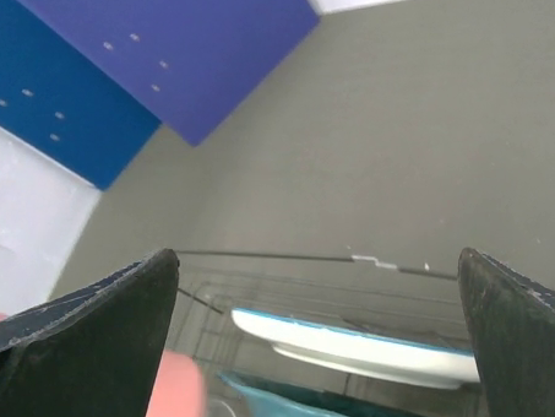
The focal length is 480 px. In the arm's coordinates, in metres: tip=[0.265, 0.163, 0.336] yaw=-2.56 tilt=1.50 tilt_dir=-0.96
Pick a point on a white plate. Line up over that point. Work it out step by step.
White plate: at (409, 362)
Going straight down, the gripper lands at: (445, 378)
Error right in the image ≈ -0.014 m
Error up in the image ≈ 0.007 m
Image right, in the arm's axes = (cos(yaw), sin(yaw)) = (cos(-2.56), sin(-2.56)) = (-0.836, -0.549)
Image up, in the arm's axes = (-sin(yaw), cos(yaw)) = (0.549, -0.836)
Move = error right · image right + error up · image up = -0.014 · (-0.836, -0.549) + 0.007 · (0.549, -0.836) = (0.016, 0.002) m
New position = tip + move = (0.265, 0.163) + (0.016, 0.002) = (0.281, 0.165) m
Length of the move = √(0.016² + 0.002²) = 0.016 m
Lined up before the move (within 0.02 m)? 0.016 < 0.02, so yes
